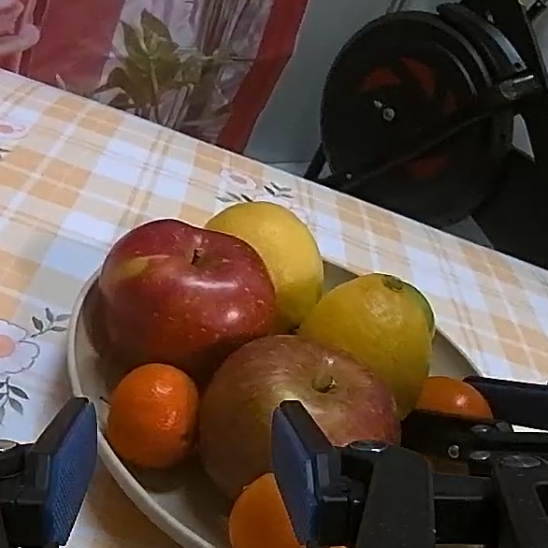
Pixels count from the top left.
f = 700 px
What gripper opening do I need for the orange located at 150,420?
1. 256 millimetres
2. 29 millimetres
3. 123 millimetres
4. 59 millimetres
Answer: 2. 29 millimetres
how far apart the exercise bike located at 425,99 and the beige plate located at 196,505
1. 472 millimetres
2. 2155 millimetres
3. 783 millimetres
4. 1299 millimetres
Answer: 4. 1299 millimetres
